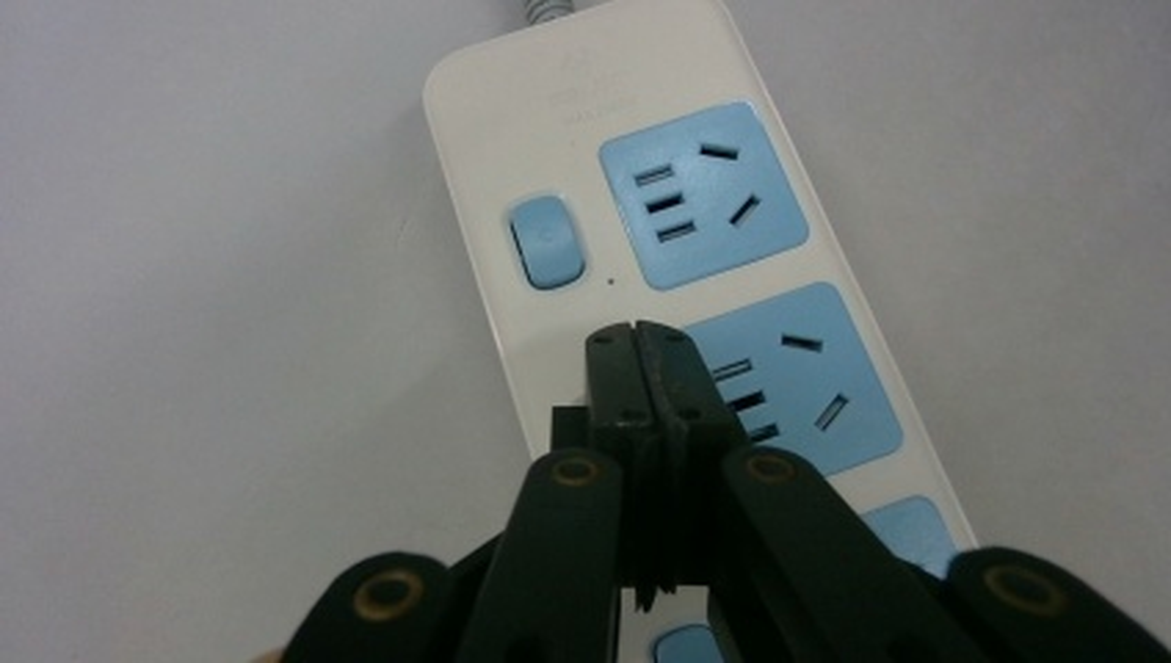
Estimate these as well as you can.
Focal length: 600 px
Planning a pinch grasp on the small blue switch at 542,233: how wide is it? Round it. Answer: 1 centimeter
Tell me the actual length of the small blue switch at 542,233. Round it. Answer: 2 centimeters
